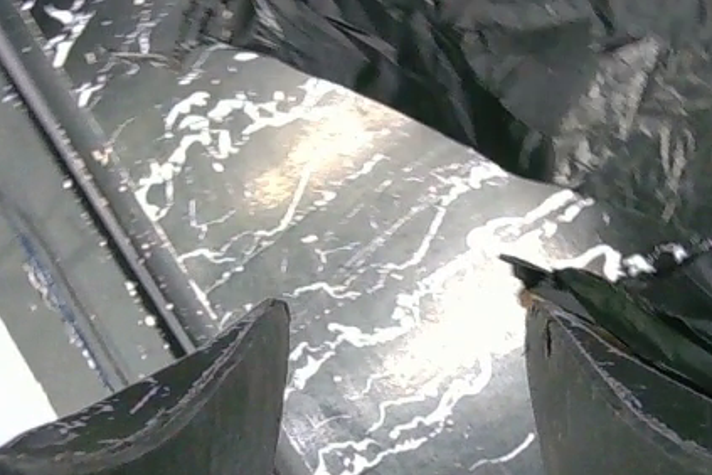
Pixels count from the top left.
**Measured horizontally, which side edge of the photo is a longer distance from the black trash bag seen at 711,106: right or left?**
Left.

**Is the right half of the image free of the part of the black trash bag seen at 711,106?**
No.

